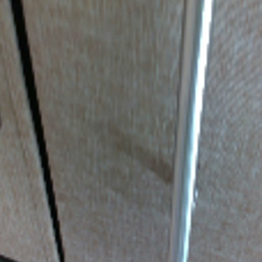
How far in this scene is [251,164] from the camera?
0.535 ft

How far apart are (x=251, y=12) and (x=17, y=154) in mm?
179

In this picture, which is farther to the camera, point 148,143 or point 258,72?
point 148,143

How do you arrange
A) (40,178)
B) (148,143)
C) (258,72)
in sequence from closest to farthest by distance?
(258,72) < (148,143) < (40,178)

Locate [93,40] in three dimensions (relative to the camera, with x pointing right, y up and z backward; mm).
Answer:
(-21, 38, -161)

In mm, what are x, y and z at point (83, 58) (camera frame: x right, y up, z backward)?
(-28, 32, -168)

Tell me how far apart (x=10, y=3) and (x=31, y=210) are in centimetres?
13.4

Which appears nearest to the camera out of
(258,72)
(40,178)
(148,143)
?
(258,72)

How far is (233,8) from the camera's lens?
13.2 cm

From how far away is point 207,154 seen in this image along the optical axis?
6.64 inches

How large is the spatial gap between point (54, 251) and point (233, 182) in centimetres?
17.4

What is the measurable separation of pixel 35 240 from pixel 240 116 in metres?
0.202

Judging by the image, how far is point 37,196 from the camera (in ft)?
0.777

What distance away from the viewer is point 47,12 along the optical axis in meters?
0.163

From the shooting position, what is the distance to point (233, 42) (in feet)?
0.453

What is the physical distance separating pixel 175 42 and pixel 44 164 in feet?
0.429

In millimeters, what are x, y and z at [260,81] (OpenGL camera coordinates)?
(65, 18, -142)

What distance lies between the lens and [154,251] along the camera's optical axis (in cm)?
22.3

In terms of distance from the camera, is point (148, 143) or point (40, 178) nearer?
point (148, 143)

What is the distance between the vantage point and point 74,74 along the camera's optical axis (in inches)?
6.89

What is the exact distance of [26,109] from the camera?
19.9 cm

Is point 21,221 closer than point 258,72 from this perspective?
No

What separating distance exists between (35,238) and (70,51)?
0.153m
